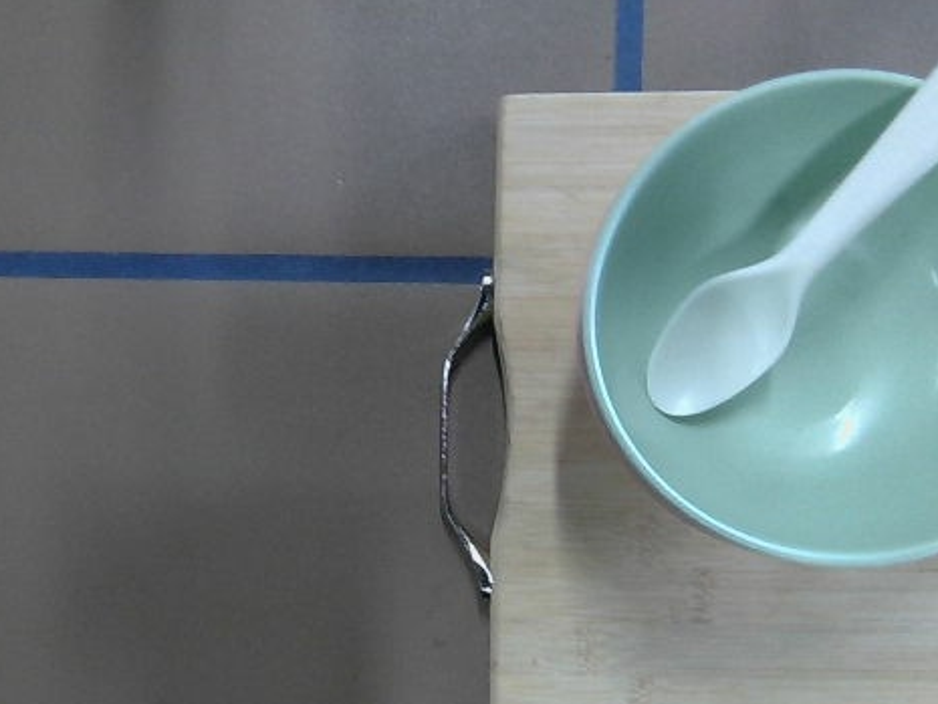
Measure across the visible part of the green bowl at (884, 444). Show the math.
Physical span ~ 13.5 cm
Opposite edges: (810, 73), (810, 561)
Span in pixels = 561 - 73 = 488 px
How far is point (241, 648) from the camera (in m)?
0.35
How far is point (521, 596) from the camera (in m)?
0.33
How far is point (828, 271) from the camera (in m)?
0.30
